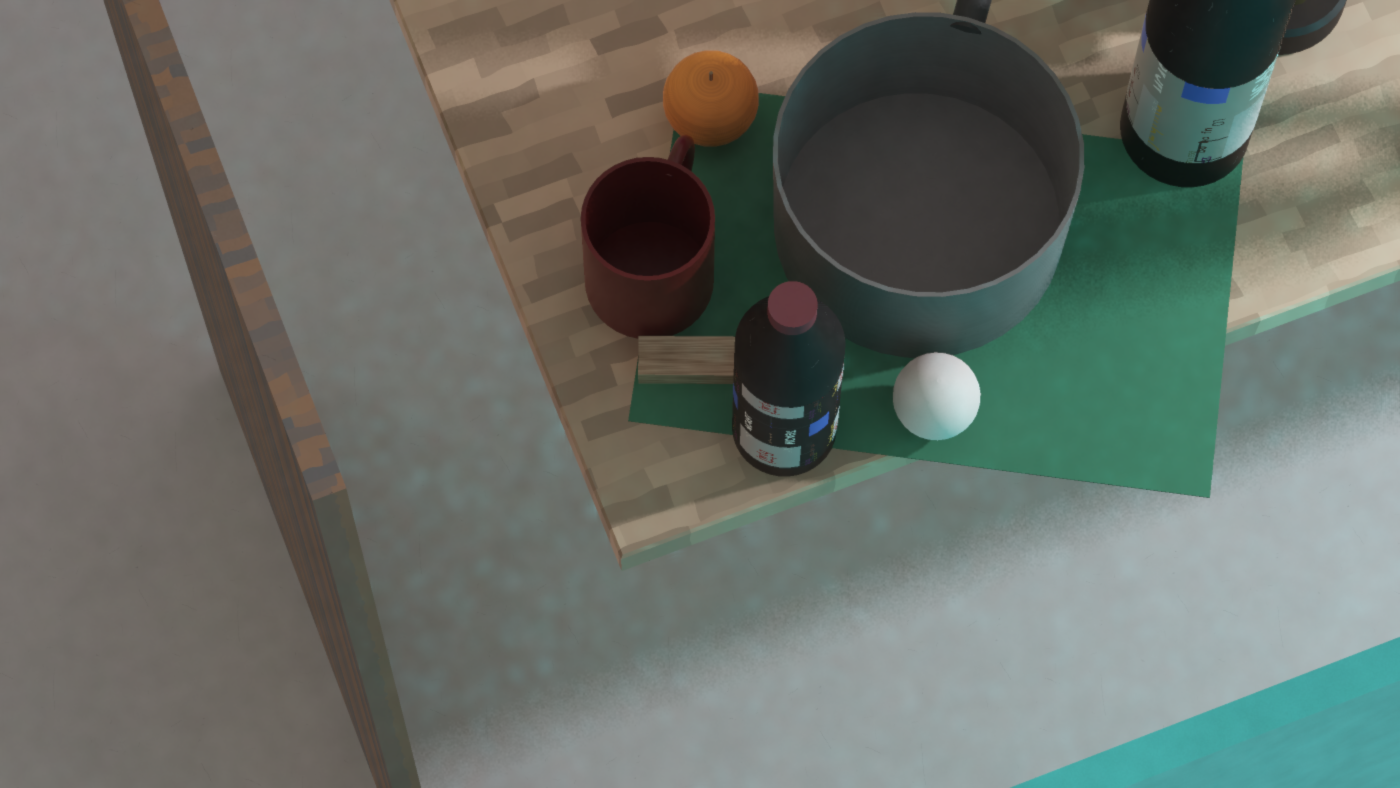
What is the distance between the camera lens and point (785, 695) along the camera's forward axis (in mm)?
3295

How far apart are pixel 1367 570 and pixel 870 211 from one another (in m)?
0.922

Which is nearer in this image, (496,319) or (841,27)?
(841,27)

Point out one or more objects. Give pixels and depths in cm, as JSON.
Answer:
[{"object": "ball", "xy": [936, 396], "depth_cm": 248.5}, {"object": "bottle", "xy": [787, 381], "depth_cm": 237.5}]

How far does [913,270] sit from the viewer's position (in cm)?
257.1

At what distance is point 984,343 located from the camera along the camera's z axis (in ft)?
8.378

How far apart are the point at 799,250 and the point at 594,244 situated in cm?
15.2

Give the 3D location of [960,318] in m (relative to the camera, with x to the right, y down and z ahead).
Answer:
(0.168, -0.049, 2.488)

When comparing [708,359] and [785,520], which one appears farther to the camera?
[785,520]

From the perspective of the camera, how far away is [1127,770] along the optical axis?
1854mm

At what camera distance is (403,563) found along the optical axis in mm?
3335

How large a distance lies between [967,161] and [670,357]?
0.247m

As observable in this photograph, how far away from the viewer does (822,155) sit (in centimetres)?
260.0

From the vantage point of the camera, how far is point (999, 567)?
131.32 inches

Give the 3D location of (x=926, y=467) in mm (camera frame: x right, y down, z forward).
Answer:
(197, 64, 3368)

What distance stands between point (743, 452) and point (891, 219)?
19.5cm

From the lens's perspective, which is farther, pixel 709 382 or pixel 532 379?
pixel 532 379

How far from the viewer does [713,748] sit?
10.754 feet
